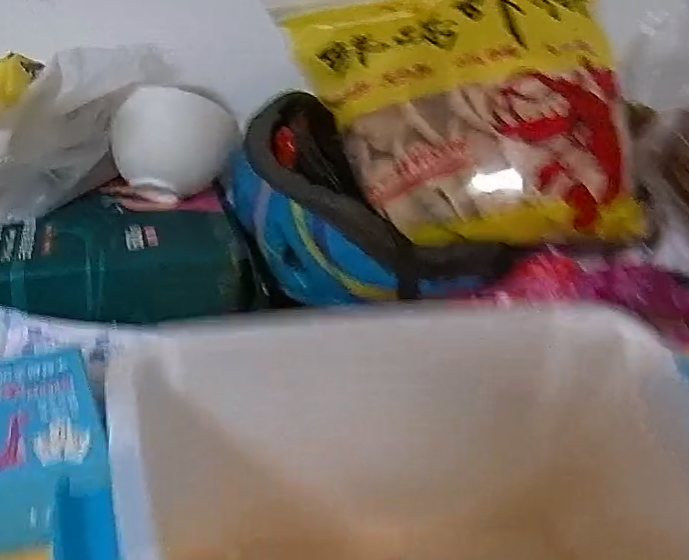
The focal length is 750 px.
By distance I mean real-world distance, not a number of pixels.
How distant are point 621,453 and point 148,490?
0.848ft

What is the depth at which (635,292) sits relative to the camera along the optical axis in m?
0.553

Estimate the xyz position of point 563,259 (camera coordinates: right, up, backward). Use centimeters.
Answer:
(16.7, 2.0, -55.6)

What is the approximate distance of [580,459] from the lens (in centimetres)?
40.3

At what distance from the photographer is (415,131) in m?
0.556

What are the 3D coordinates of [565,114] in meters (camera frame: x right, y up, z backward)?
(0.159, 0.126, -0.522)

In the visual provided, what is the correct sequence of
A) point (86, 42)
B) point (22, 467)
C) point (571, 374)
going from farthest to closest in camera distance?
point (86, 42)
point (571, 374)
point (22, 467)

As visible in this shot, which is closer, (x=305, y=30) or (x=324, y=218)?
(x=324, y=218)

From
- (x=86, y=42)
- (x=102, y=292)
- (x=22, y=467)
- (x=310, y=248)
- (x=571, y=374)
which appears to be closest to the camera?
(x=22, y=467)

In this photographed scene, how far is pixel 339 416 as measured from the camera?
0.355m

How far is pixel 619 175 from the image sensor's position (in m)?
0.526

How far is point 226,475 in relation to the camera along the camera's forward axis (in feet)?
1.135

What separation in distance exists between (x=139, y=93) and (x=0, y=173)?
0.112 m

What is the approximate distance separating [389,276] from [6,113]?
0.280 meters

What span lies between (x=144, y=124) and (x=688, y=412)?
39.6 cm

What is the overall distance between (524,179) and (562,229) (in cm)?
4.7

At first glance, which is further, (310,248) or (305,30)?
(305,30)

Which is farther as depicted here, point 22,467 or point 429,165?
point 429,165

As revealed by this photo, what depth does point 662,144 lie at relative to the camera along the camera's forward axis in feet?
1.703

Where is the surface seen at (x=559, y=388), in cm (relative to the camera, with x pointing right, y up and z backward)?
(11.7, -5.5, -38.9)

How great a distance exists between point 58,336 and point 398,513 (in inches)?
9.53

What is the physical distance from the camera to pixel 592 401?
38.8 centimetres

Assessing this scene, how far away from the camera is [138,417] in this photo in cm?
27.0
